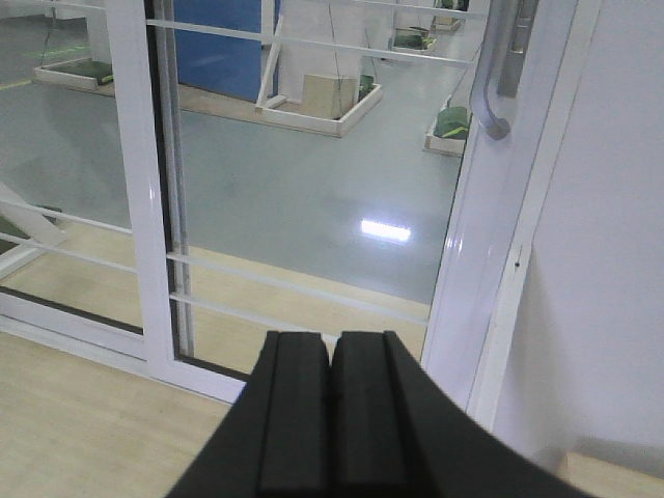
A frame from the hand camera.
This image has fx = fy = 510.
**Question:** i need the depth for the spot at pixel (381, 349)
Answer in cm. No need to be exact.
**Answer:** 11 cm.

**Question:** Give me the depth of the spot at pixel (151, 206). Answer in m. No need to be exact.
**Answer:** That's 1.07 m.

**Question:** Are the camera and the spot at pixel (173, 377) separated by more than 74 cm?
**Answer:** yes

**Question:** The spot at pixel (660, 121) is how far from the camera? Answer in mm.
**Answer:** 726 mm from the camera.

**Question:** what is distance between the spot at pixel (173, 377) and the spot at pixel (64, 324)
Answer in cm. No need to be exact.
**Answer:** Estimated: 36 cm.

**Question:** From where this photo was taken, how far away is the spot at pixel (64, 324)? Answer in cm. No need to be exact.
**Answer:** 138 cm, roughly.

